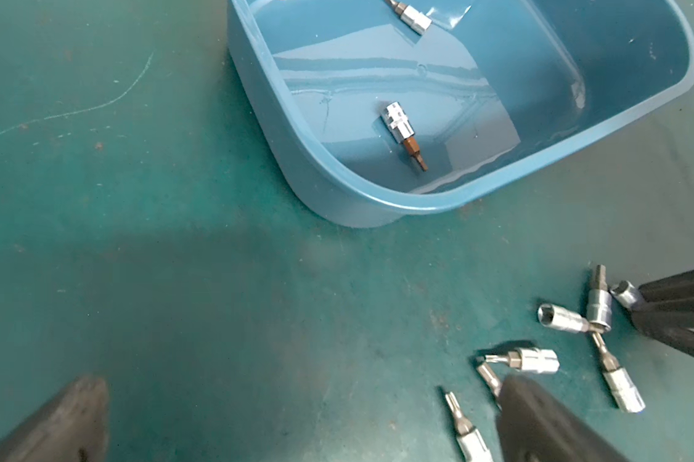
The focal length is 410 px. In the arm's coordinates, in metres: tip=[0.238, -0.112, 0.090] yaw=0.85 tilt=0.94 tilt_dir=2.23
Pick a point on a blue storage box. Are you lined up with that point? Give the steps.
Blue storage box: pixel (558, 47)
Spot straight below the gripper: (256, 394)
Offset right in the picture ≈ 0.194 m
Offset up in the picture ≈ 0.194 m
Picture right, in the arm's axes = (cos(yaw), sin(yaw)) = (cos(0.85), sin(0.85)) = (0.660, 0.751)
Picture up, in the arm's axes = (-sin(yaw), cos(yaw)) = (-0.751, 0.660)
Move = offset right * picture right + offset up * picture up = 0.194 * (0.660, 0.751) + 0.194 * (-0.751, 0.660) = (-0.018, 0.274) m
Target = tip + move = (0.238, -0.112) + (-0.018, 0.274) = (0.220, 0.162) m
Distance to move = sqrt((-0.018)^2 + 0.274^2) = 0.275 m
Lined up (within 0.02 m)? 0.275 >= 0.02, so no
